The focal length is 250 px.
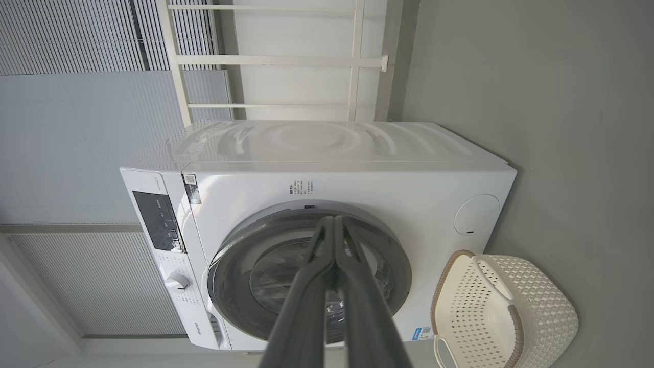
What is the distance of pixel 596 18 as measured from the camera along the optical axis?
26.9cm
